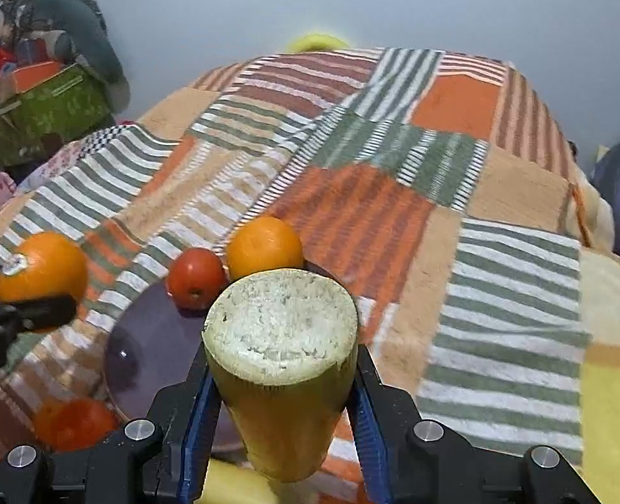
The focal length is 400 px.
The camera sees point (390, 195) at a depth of 0.43 m.
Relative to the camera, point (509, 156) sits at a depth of 0.45 m.
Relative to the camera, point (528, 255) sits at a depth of 0.33 m.
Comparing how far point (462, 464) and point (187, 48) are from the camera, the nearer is point (462, 464).
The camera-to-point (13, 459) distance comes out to 0.06 m.
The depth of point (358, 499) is 0.20 m.
